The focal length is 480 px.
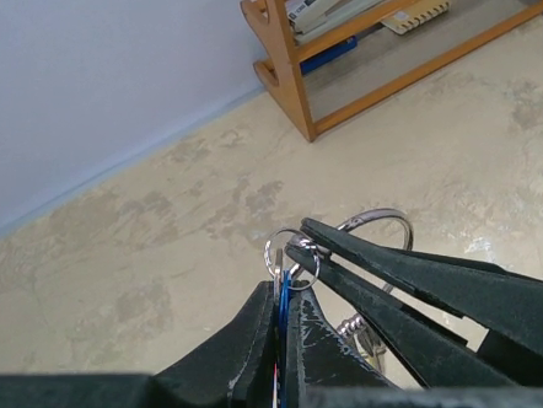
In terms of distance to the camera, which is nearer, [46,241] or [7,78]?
[7,78]

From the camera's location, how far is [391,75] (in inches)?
29.49

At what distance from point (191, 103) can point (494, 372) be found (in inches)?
29.56

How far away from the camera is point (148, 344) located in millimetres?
607

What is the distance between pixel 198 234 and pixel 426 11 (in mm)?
529

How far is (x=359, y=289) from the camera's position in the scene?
13.7 centimetres

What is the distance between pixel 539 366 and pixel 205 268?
0.564 metres

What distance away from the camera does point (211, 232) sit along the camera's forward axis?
0.674 meters

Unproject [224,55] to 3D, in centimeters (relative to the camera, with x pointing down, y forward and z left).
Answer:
(-23.5, 77.1, 7.4)

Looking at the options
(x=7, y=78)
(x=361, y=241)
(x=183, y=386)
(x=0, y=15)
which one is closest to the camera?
(x=183, y=386)

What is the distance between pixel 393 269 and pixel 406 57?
0.704 metres

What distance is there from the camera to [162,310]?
0.628 m

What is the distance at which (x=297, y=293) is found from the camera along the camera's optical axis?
129mm

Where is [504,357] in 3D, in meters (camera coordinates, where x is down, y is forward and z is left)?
(0.038, 0.112, -0.057)

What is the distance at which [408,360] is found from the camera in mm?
121

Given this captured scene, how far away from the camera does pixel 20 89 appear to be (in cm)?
67.4

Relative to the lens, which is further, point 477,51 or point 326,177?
point 477,51
